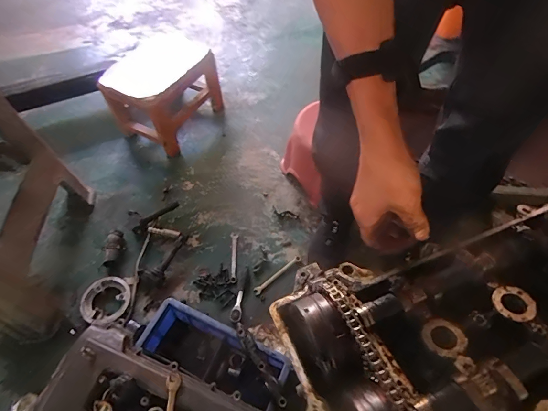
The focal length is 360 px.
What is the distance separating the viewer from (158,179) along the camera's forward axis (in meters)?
1.158

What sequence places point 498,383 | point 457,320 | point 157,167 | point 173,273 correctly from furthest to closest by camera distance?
point 157,167 → point 173,273 → point 457,320 → point 498,383

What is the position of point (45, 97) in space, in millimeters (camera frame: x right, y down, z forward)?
(-750, -354, 1180)

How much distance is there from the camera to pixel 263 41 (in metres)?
1.549

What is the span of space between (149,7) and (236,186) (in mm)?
1154

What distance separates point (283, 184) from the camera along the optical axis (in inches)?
44.22

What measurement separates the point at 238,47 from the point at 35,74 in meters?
0.780

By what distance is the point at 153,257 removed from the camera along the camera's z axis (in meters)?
0.988

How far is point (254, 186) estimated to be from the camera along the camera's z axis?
1.130 meters

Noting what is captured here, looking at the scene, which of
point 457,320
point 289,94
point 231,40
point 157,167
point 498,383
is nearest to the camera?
point 498,383

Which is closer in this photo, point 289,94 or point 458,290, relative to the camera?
point 458,290

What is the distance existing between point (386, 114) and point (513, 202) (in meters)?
0.856

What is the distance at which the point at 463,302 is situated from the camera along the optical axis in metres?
0.377

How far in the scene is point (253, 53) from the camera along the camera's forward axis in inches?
59.43

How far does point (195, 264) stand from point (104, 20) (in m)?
1.346

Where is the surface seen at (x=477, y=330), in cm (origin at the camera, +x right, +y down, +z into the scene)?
(20.2, 12.4, 35.7)

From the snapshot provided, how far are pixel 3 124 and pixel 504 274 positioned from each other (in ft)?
5.145

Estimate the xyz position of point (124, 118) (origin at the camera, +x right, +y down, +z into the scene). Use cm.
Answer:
(-47.8, -27.9, 115.0)

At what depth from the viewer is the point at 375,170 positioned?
13.81 inches

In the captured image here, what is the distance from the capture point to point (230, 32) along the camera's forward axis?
5.147ft

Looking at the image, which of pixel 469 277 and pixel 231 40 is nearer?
pixel 469 277

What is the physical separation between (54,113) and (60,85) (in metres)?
0.100

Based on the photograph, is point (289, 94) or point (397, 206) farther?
point (289, 94)
